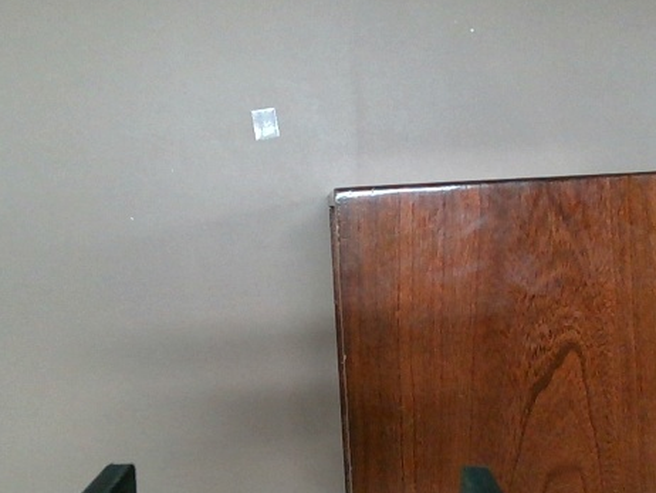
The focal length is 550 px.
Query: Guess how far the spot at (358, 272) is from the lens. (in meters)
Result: 0.363 m
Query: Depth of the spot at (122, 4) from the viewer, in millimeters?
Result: 549 mm
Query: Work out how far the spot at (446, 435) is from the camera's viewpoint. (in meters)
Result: 0.372 m
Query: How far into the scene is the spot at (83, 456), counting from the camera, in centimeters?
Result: 57.7 cm
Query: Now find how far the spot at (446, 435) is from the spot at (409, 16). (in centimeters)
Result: 40.5 cm
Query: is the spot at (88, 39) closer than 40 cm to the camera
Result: no
